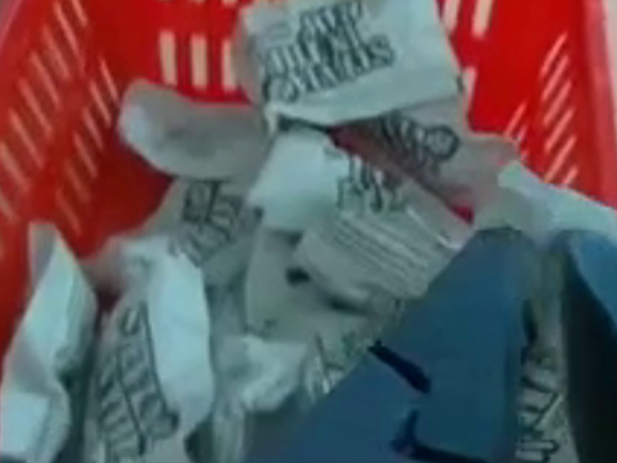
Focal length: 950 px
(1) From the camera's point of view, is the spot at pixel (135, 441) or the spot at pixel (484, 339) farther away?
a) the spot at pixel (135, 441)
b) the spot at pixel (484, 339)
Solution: a)
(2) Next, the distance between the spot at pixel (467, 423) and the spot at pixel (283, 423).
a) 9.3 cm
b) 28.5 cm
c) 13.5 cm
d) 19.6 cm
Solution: a)
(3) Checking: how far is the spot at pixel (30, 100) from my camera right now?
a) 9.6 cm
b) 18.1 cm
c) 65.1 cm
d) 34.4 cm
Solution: b)
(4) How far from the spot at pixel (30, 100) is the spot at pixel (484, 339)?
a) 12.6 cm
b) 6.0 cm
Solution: a)
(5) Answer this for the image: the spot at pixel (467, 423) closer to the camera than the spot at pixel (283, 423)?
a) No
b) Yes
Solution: b)
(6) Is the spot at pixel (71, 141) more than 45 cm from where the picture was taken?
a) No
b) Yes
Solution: a)
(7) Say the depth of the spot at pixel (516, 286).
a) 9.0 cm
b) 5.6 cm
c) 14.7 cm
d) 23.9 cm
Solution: a)
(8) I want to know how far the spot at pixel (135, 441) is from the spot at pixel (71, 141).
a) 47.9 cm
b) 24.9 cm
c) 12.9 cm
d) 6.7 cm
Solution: d)
